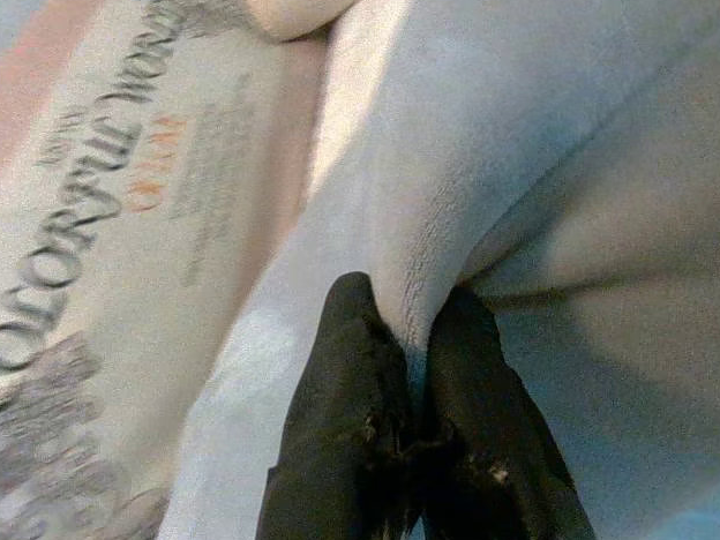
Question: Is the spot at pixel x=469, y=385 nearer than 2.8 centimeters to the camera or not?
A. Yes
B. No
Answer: B.

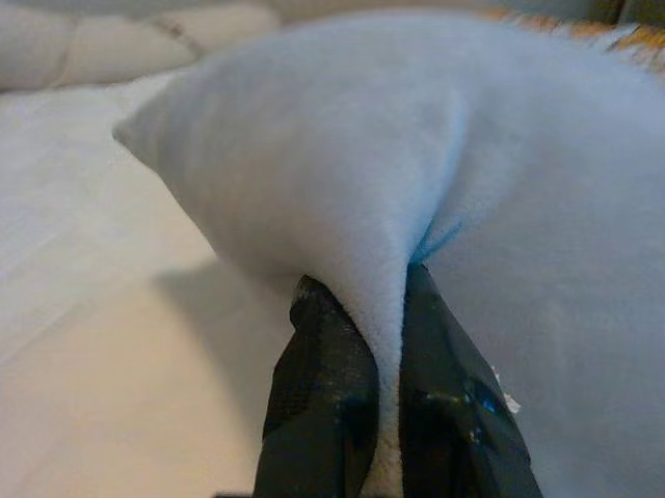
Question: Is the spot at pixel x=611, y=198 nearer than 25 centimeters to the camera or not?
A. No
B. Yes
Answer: B.

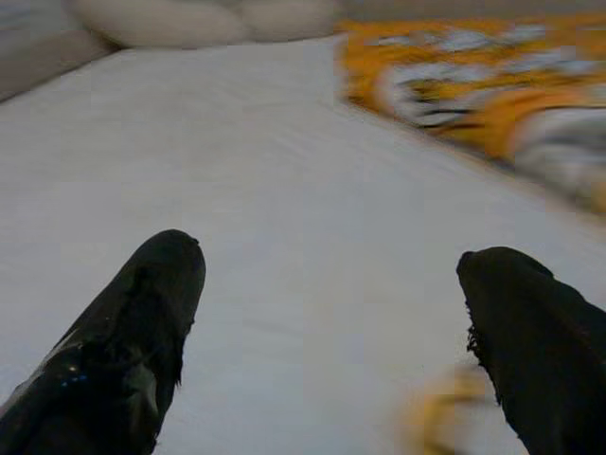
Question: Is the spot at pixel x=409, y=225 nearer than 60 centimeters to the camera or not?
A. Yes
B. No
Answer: A.

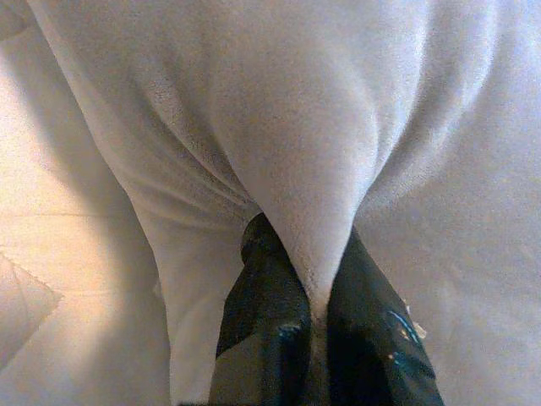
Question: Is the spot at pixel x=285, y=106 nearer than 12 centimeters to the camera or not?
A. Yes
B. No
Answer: A.

